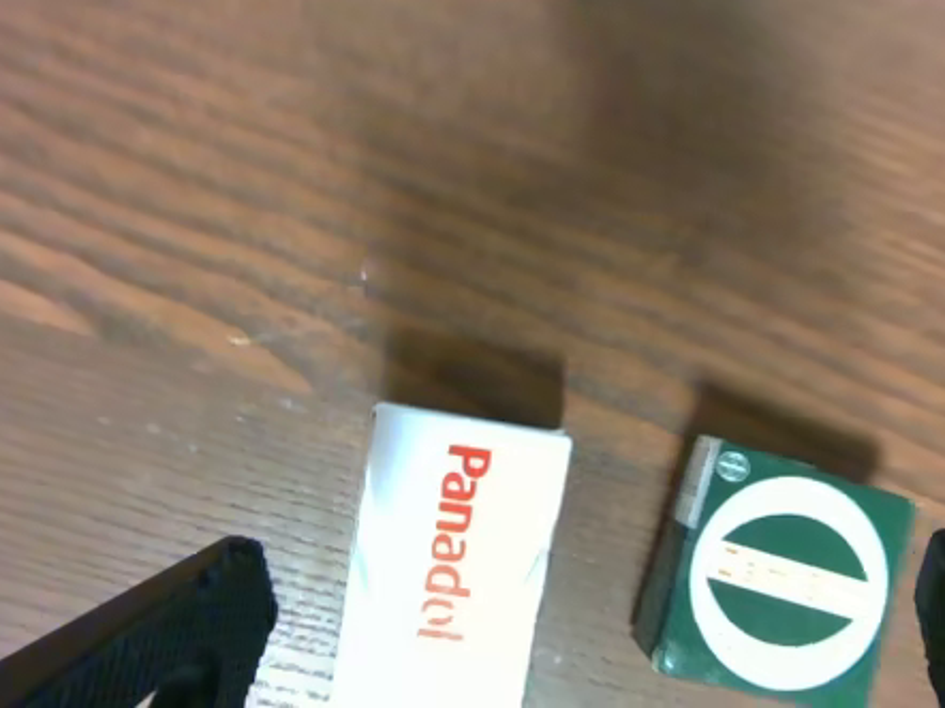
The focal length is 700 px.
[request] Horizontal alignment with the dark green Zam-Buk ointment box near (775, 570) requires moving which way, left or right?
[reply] Going by the photo, right.
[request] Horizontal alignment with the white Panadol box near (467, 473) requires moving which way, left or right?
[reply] Going by the photo, left.
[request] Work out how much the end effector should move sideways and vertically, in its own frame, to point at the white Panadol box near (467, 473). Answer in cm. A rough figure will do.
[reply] Go 3 centimetres left and 4 centimetres down.
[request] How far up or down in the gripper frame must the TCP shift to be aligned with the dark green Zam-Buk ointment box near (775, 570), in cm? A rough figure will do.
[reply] You'd move 7 centimetres down.
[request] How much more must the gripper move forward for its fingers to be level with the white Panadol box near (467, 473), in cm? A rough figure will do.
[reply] Around 7 centimetres forward.
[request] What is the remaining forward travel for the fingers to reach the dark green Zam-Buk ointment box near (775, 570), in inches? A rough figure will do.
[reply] 3 inches more.
